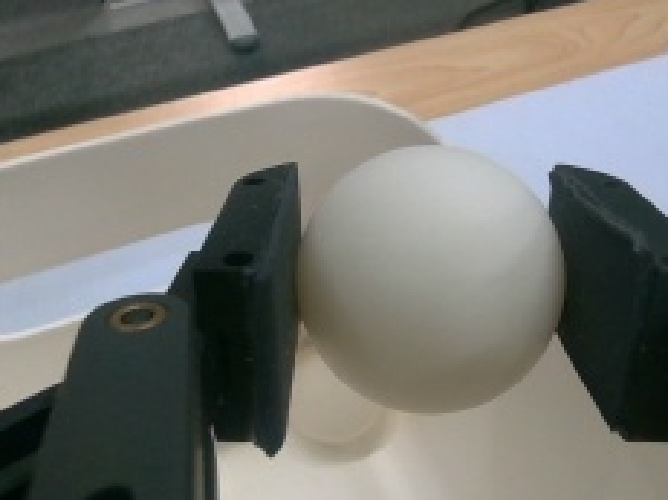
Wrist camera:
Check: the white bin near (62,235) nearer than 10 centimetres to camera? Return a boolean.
false
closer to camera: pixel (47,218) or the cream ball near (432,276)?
the cream ball near (432,276)
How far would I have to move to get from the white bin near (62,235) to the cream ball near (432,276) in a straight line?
11.5 centimetres
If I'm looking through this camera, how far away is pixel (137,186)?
16.9 centimetres
